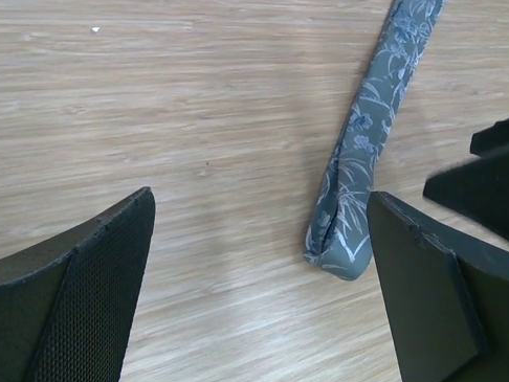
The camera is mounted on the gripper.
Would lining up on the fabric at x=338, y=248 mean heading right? yep
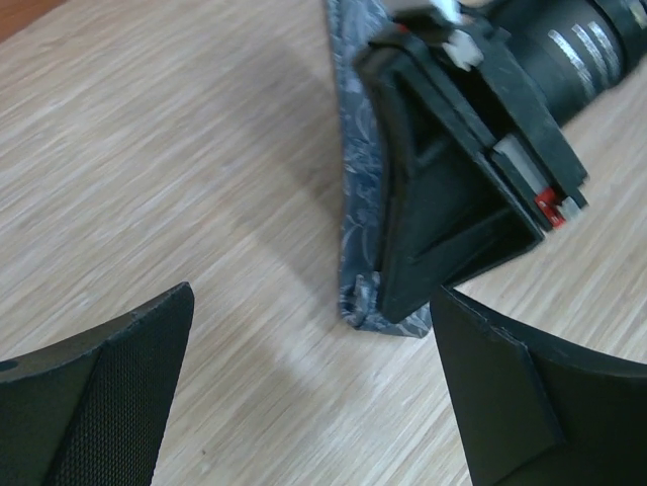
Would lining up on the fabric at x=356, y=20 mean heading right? yep
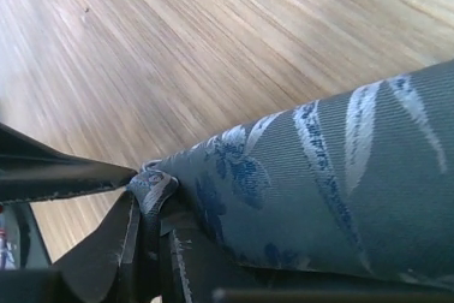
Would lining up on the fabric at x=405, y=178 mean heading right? yep
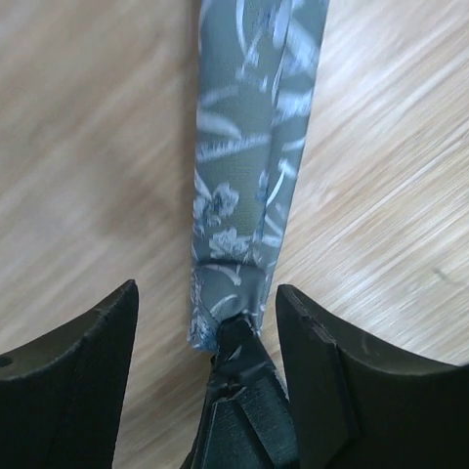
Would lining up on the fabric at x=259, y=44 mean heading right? yep
